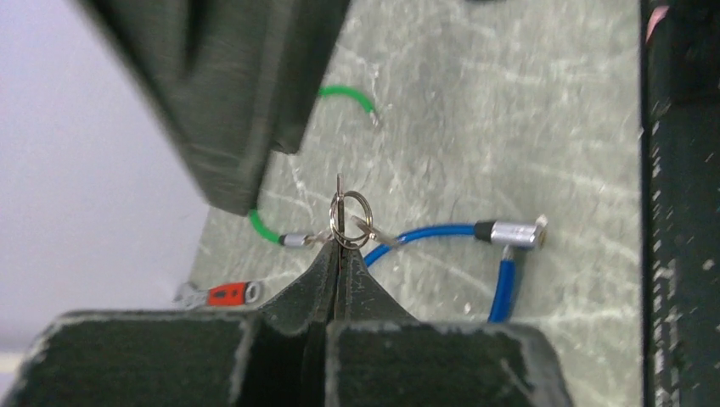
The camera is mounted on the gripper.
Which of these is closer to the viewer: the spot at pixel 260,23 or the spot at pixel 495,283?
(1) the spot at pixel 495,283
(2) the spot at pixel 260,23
2

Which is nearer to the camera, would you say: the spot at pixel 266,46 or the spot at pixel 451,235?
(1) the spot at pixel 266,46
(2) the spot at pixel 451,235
1

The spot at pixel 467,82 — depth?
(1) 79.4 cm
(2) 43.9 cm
2

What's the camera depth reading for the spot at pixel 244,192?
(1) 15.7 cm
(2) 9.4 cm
2

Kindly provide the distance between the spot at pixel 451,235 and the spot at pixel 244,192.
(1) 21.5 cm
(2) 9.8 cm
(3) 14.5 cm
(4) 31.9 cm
4

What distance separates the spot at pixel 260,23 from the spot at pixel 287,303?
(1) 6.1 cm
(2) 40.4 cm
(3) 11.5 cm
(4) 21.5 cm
1

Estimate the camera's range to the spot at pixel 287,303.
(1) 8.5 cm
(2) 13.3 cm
1

